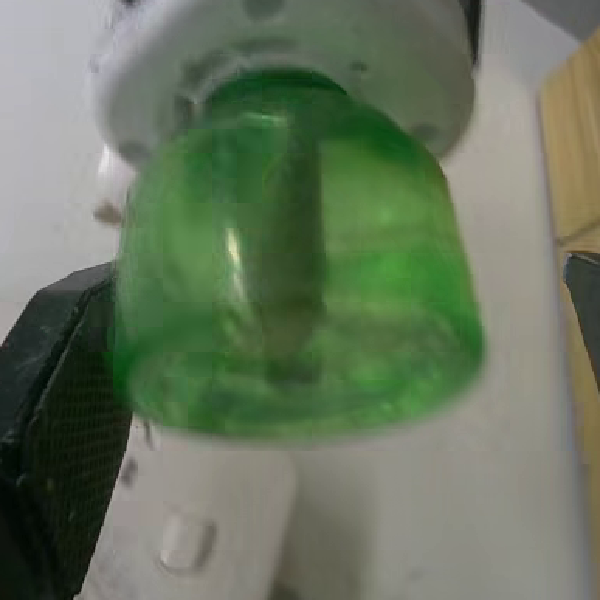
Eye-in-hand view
Q1. How about the green bottle at pixel (296, 296), does it exceed 9.6 centimeters across? Format: JSON
A1. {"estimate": false}

Q2. i need the depth for the green bottle at pixel (296, 296)
In cm, please. A rough figure will do. Format: JSON
A2. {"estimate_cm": 7}

